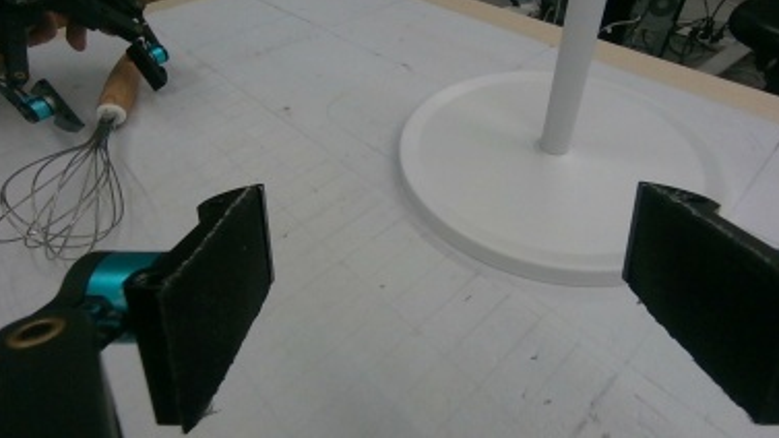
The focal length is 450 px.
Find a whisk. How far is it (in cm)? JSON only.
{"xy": [65, 215], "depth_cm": 28.4}
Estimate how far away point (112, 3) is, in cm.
35.4
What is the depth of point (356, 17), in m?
0.50
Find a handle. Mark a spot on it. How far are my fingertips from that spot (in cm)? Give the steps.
Where the fingertips would meet: pixel (435, 215), depth ≈ 11.2 cm
Handle: pixel (122, 81), depth ≈ 37.8 cm
Ahead = object depth - fingertip depth = 37.8 - 11.2 = 26.6 cm
Right of the fingertips ≈ -24.4 cm
Down from the fingertips ≈ -9.8 cm
Total distance = sqrt(ahead^2 + right^2 + down^2) = sqrt(26.6^2 + (-24.4)^2 + (-9.8)^2) = 37.4 cm
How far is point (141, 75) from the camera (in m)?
0.42
